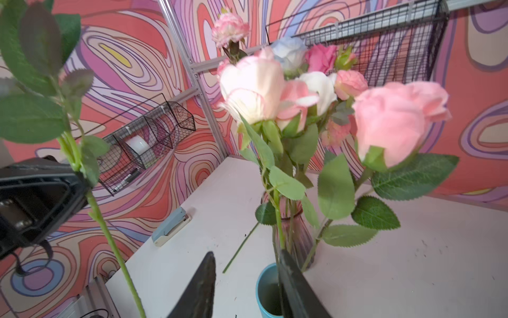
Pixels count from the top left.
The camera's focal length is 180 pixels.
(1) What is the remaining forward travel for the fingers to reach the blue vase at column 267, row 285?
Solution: 11.6cm
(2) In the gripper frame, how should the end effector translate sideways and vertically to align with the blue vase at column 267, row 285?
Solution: right 3.5cm, down 22.3cm
